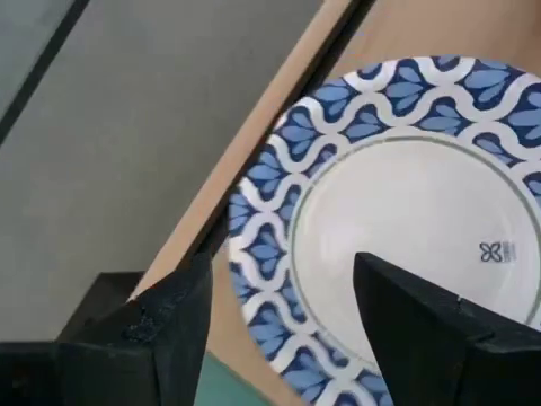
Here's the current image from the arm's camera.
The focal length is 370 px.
* **the point at (469,294) distance to camera (centimeters):** 20
* **the point at (103,95) distance from lens (centimeters):** 139
* **the point at (122,41) range from camera (centimeters):** 141
* **camera depth of the point at (58,232) (centimeters):** 133
